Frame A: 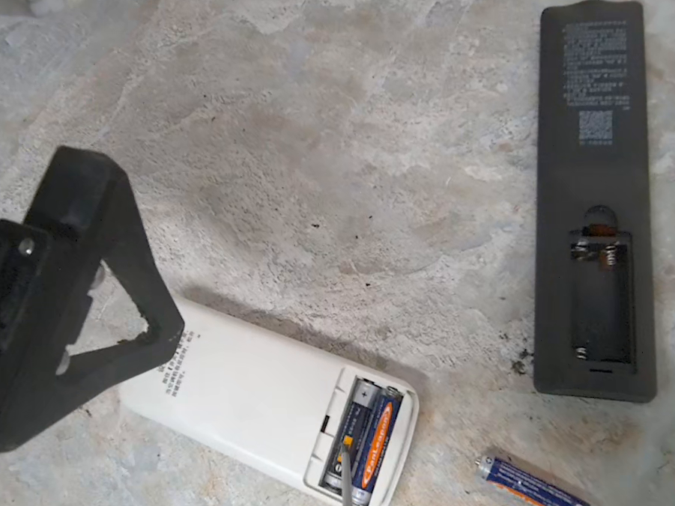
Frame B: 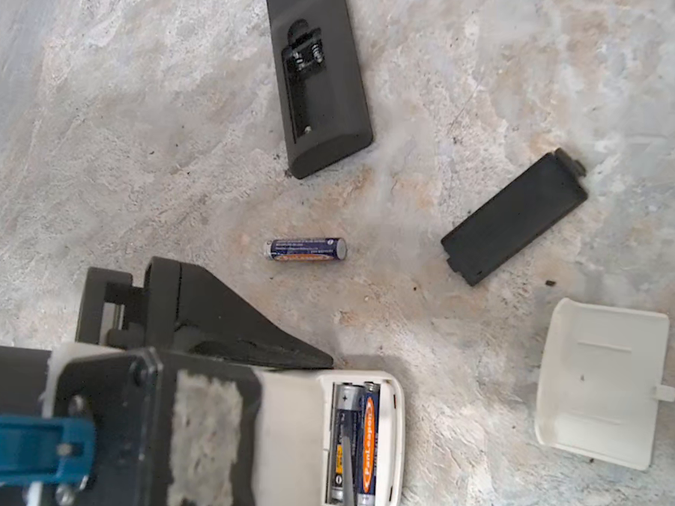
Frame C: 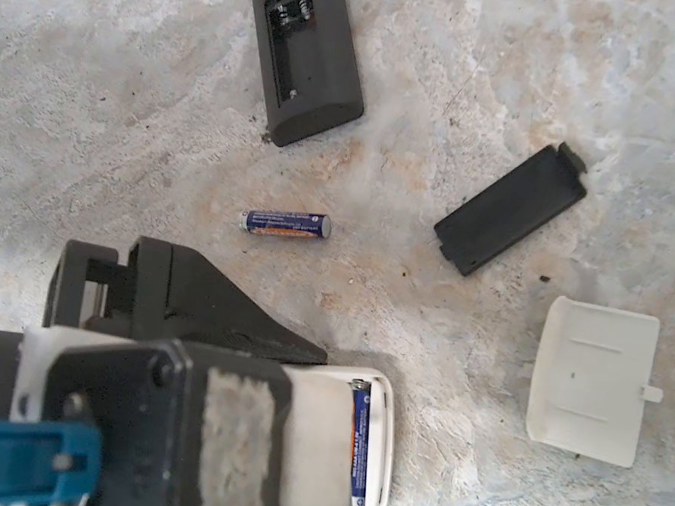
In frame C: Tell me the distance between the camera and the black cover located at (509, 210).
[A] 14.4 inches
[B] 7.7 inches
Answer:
B
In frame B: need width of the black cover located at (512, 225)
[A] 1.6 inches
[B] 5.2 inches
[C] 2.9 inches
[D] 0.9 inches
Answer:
D
